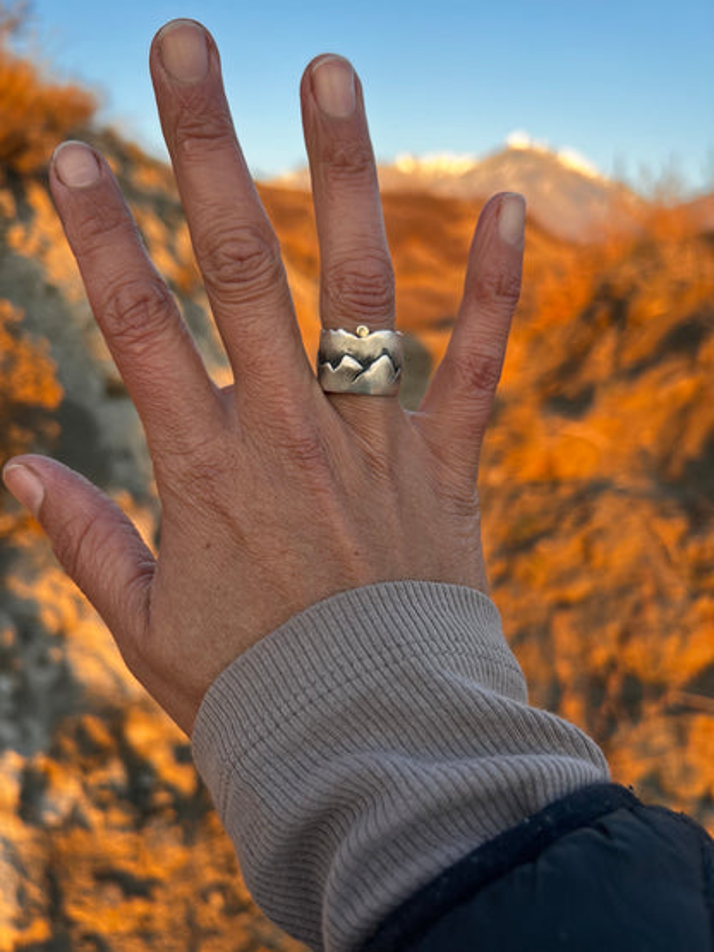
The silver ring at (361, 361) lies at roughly 28 centimeters from the camera.
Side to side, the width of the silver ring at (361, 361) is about 2 centimeters.
